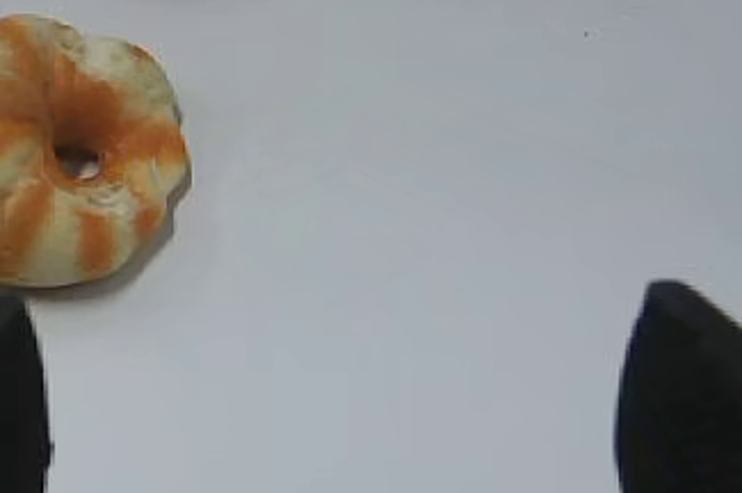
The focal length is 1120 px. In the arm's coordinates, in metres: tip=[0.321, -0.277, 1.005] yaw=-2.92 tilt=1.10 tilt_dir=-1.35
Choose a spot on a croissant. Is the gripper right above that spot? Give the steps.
Croissant: at (30, 147)
Where the gripper would land: below the image
Error right in the image ≈ -0.100 m
Error up in the image ≈ 0.180 m
Image right, in the arm's axes = (cos(yaw), sin(yaw)) = (cos(-2.92), sin(-2.92)) = (-0.976, -0.220)
Image up, in the arm's axes = (-sin(yaw), cos(yaw)) = (0.220, -0.976)
Move = error right × image right + error up × image up = -0.100 × (-0.976, -0.220) + 0.180 × (0.220, -0.976) = (0.137, -0.154) m
Goal = tip + move = (0.321, -0.277) + (0.137, -0.154) = (0.458, -0.431) m
Length of the move = √(0.137² + (-0.154)²) = 0.206 m
Lined up (within 0.02 m)? 0.206 ≥ 0.02, so no
